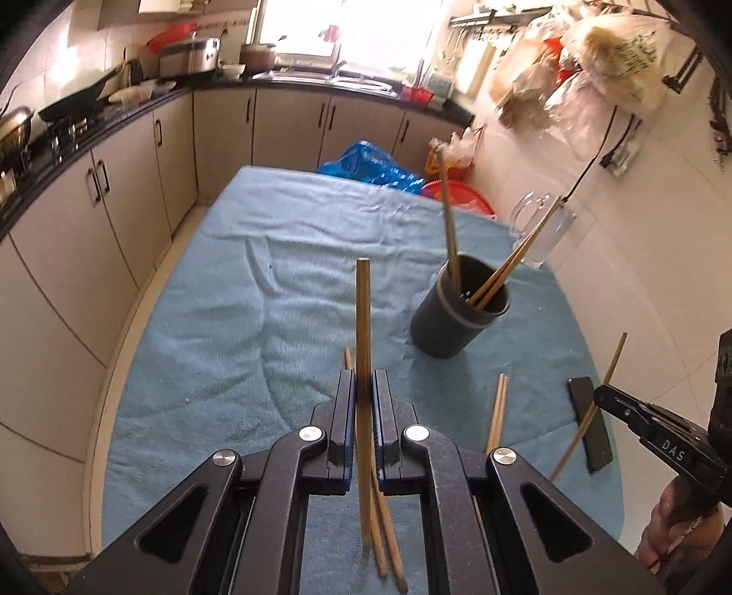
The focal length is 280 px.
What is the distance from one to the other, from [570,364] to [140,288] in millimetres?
1479

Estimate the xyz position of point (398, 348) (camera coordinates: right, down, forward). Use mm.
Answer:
(39, 50, 318)

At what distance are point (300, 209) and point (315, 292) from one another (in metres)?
0.18

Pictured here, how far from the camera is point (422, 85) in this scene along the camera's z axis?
1306 mm

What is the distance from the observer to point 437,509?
50 mm

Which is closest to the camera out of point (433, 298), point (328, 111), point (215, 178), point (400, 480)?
point (400, 480)

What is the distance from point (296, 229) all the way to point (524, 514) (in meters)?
0.42

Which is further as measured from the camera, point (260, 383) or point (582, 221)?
point (582, 221)

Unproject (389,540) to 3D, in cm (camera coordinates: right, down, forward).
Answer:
(2.2, 20.3, 18.0)

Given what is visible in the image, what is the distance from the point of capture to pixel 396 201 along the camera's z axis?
0.52m

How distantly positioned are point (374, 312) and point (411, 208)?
0.922ft

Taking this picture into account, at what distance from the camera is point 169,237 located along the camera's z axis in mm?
1172

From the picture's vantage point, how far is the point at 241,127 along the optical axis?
43.78 inches

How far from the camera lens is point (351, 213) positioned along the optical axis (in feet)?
1.50

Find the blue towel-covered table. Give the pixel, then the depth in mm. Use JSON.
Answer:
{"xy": [229, 298], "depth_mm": 300}

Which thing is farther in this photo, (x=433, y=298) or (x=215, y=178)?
(x=215, y=178)

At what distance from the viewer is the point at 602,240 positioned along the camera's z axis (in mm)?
494

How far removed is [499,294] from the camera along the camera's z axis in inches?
11.18

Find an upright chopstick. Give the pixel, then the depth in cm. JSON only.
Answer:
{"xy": [363, 330], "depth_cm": 11.2}
